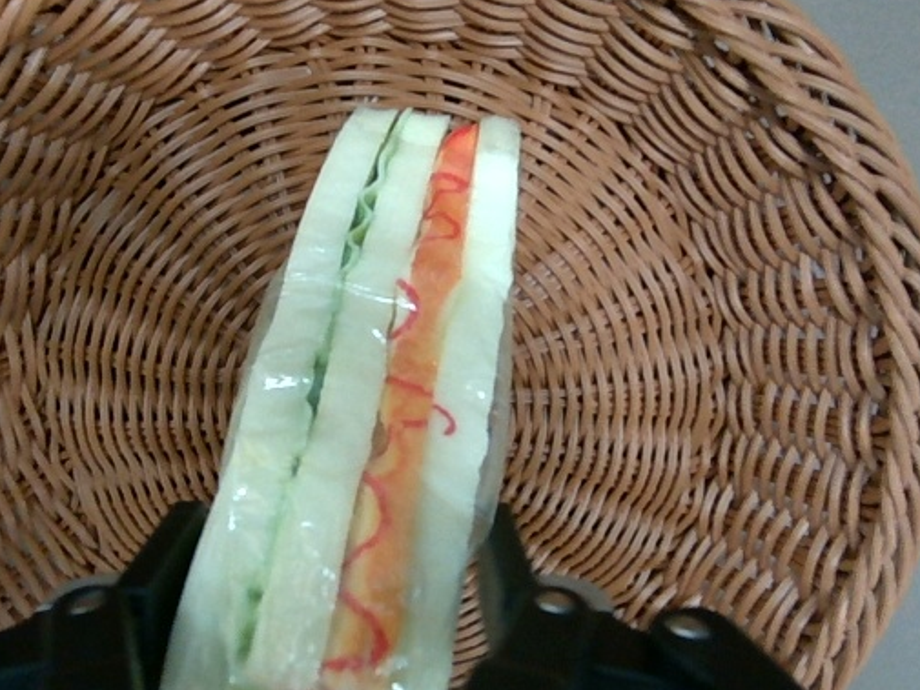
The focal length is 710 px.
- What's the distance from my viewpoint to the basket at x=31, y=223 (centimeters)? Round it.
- 21 cm
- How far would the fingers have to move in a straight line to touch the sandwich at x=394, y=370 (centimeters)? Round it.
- 5 cm
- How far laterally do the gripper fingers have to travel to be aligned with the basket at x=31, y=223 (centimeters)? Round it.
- left by 10 cm
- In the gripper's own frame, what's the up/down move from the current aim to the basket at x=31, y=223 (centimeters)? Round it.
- up by 7 cm
